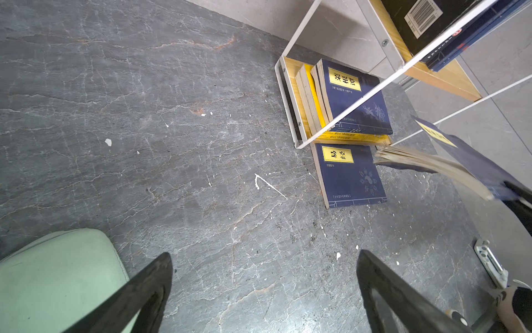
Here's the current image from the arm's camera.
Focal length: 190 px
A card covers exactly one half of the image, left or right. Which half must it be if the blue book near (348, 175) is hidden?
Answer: Right.
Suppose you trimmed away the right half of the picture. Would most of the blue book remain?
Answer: No.
